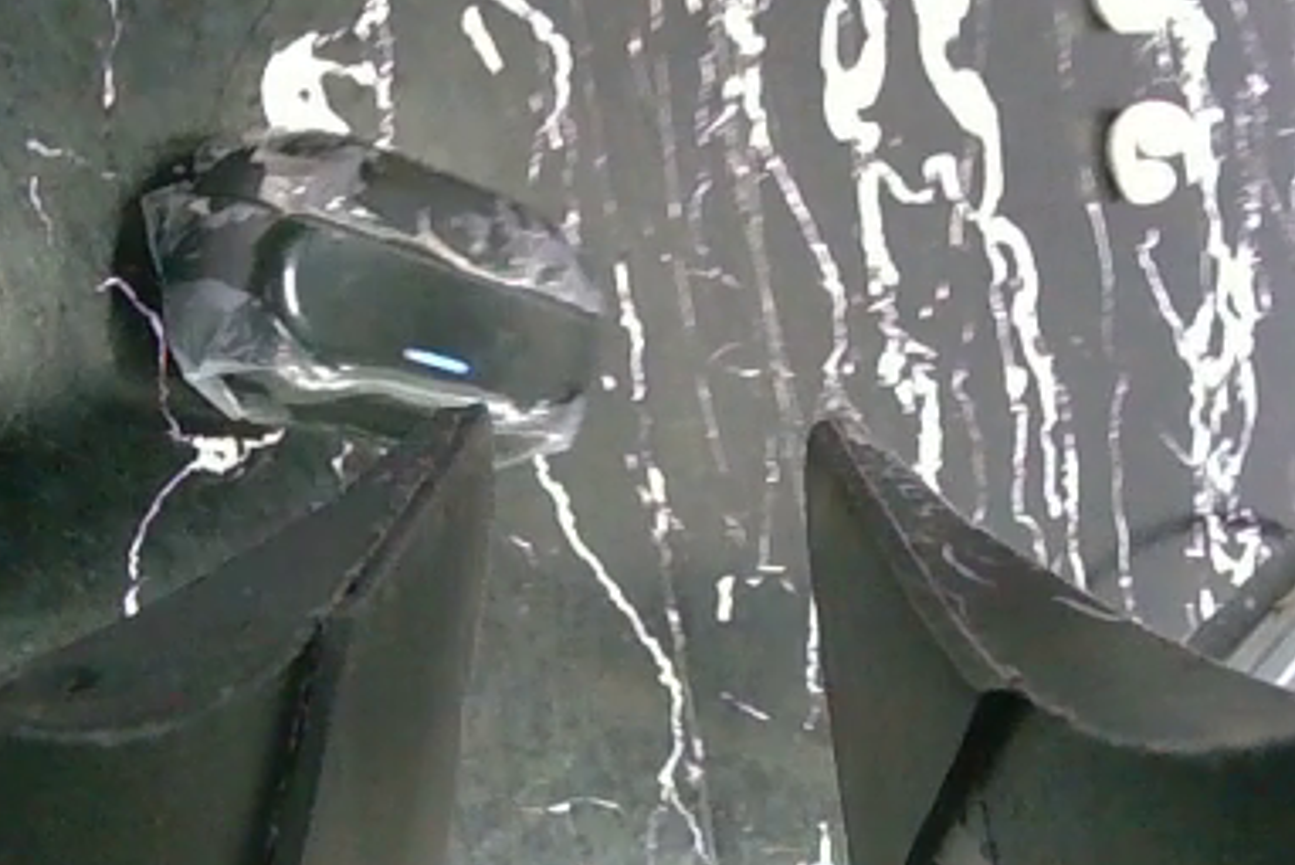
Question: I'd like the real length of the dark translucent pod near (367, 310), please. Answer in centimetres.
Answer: 6 cm

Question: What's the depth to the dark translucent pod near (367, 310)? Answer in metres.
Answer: 0.17 m

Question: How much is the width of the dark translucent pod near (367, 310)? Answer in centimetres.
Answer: 4 cm

